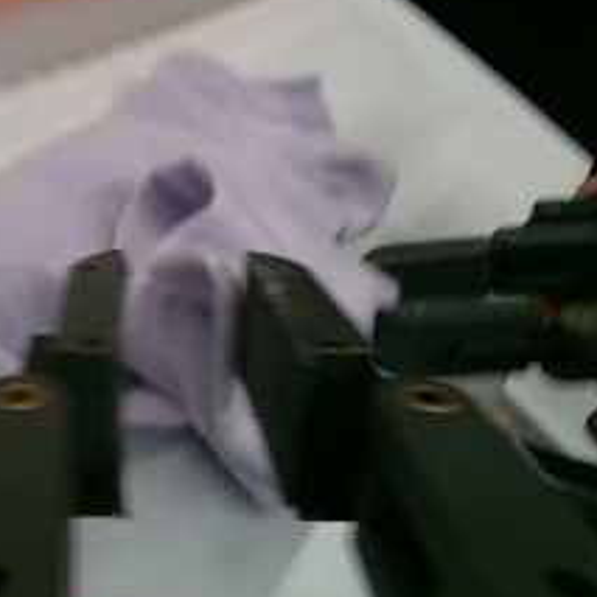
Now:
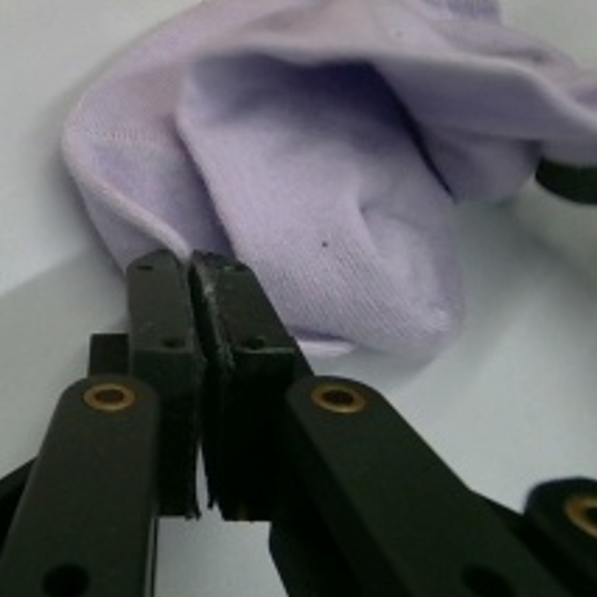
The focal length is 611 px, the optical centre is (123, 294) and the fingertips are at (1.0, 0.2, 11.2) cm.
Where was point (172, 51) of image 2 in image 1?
[49, 176]
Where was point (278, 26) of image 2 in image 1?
[151, 146]
